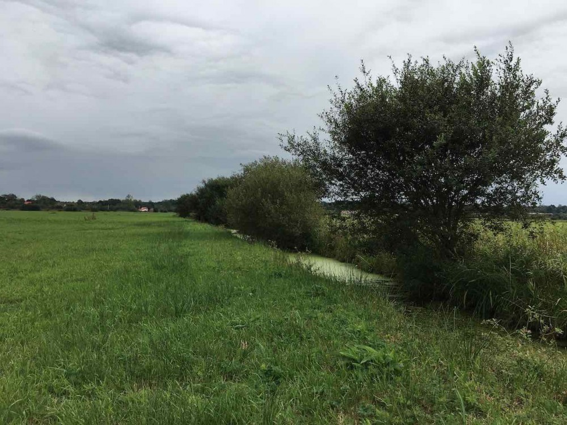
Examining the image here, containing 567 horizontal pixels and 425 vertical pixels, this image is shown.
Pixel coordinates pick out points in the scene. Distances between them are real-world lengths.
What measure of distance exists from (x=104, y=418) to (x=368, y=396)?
2218 millimetres

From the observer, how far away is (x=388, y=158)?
9547 millimetres

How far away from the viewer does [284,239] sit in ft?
65.0

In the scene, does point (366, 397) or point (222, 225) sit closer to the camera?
point (366, 397)

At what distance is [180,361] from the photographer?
3.96m

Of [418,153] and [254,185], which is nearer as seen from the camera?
[418,153]

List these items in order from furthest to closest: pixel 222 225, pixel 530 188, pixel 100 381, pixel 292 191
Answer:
pixel 222 225 > pixel 292 191 > pixel 530 188 > pixel 100 381

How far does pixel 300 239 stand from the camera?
19.8m

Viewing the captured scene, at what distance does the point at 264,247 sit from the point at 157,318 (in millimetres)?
11467

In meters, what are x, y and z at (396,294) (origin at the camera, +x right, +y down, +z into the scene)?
(2.89, 2.10, 9.27)

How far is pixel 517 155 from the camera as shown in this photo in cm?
809

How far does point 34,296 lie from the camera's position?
7.58 m

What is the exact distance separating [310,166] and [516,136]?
18.5 feet

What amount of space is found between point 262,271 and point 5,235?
25.1 metres

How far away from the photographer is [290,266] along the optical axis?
1062 centimetres

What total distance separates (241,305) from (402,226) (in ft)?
17.0

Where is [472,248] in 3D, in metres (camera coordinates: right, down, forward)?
(4.90, 0.94, 9.39)

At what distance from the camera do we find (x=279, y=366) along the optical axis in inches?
148

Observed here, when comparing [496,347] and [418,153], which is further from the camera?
[418,153]

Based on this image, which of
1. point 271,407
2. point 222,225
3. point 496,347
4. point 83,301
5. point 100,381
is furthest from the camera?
point 222,225

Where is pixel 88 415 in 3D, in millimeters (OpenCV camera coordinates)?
(-1602, 1667, 2963)

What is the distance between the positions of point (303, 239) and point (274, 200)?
268 cm

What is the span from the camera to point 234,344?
4398 millimetres
